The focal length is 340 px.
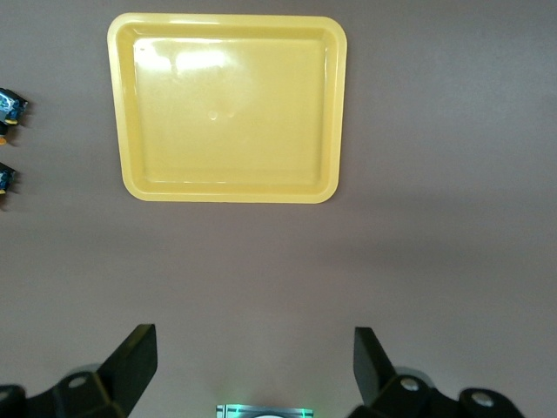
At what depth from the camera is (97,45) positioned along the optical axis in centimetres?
49.4

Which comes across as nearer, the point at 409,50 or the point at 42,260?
the point at 409,50

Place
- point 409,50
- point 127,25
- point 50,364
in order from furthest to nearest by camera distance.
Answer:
point 50,364, point 409,50, point 127,25

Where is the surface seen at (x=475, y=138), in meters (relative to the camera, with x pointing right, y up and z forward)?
(0.309, 0.113, 0.529)

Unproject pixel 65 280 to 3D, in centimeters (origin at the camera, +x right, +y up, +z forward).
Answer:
(-38.5, -12.6, 59.7)

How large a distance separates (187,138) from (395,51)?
1.122ft

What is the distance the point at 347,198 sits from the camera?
55.6 centimetres

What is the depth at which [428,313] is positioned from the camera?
0.61 m

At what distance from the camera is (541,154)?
0.54 m

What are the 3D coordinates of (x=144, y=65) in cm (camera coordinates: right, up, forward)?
(-20.3, 21.6, 50.0)

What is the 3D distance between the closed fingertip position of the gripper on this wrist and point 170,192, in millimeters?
419

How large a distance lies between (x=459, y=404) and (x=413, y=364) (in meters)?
0.63

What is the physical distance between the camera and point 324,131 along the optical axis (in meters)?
0.53

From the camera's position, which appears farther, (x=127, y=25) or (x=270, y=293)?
(x=270, y=293)

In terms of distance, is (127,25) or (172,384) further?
(172,384)

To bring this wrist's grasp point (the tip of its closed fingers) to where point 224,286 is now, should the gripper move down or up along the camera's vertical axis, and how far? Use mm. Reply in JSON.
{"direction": "down", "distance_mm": 77}

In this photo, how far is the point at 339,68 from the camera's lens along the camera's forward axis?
48.0cm

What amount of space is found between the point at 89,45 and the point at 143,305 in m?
0.43

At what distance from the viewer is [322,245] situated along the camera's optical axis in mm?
578

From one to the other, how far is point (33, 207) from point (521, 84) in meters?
0.81

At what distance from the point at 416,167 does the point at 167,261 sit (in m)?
0.45

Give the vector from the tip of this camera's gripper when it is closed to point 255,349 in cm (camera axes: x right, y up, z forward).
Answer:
(-3.7, -20.4, 47.2)

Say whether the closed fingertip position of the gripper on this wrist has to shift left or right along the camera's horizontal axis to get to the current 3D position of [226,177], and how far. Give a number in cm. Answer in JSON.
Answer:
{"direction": "left", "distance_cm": 7.7}

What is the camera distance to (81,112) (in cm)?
52.0

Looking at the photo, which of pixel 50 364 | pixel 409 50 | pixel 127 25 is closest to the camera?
pixel 127 25

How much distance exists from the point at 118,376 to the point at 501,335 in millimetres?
718

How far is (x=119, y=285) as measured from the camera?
23.60 inches
